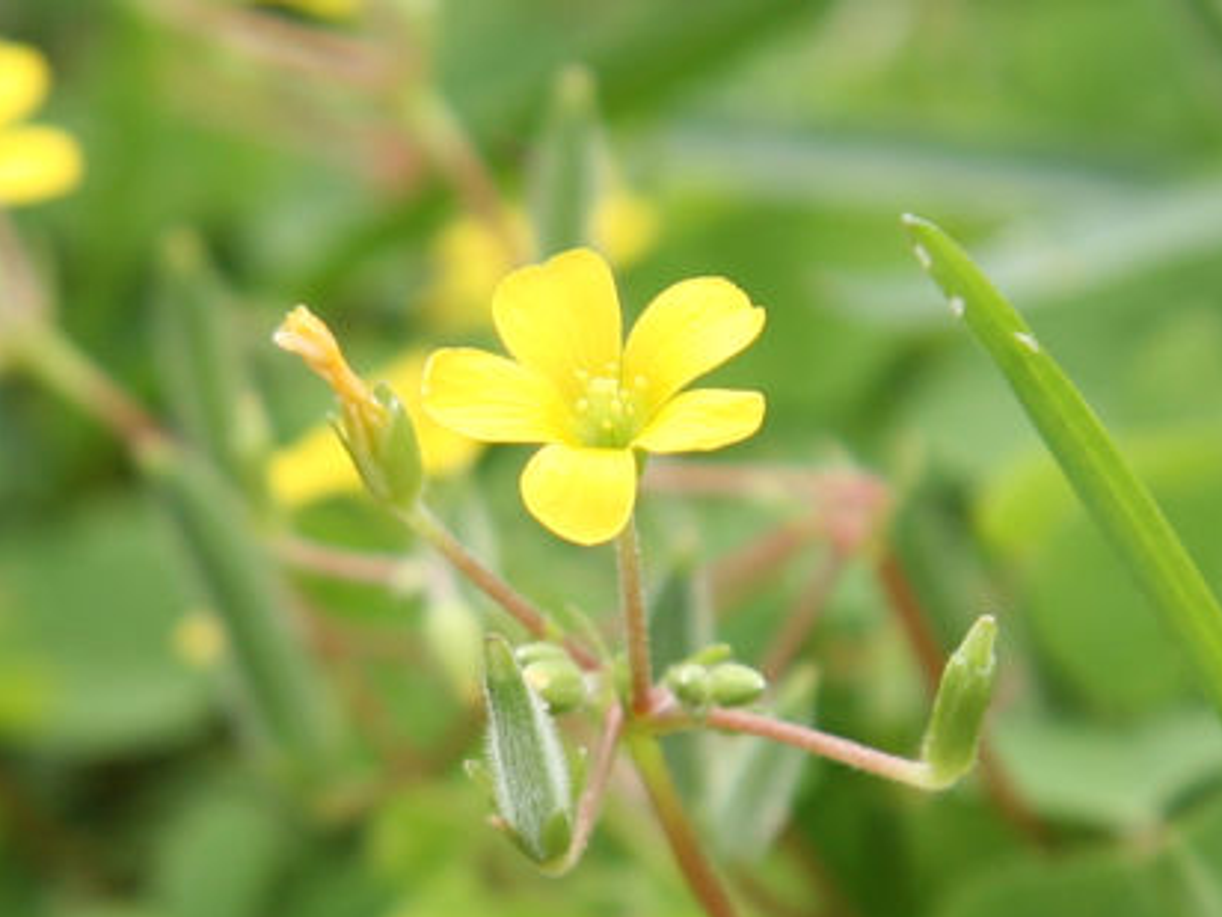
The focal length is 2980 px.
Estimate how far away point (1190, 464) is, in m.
0.143
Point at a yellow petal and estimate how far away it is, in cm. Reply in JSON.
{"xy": [562, 319], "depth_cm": 10.4}
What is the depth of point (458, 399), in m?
0.101
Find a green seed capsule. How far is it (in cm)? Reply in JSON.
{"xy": [526, 761], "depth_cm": 10.0}
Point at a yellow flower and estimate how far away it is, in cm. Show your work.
Location: (597, 387)
Endpoints: (437, 419), (763, 324)
Size in pixels = sqrt((763 - 437)^2 + (419 - 324)^2) = 340 px
Actual size: about 1.2 cm
Depth = focal length * actual size / size in pixels = 2980 * 1.2 / 340 = 10.5 cm
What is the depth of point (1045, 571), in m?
0.144
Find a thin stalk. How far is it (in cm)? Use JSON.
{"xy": [802, 740], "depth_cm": 10.2}
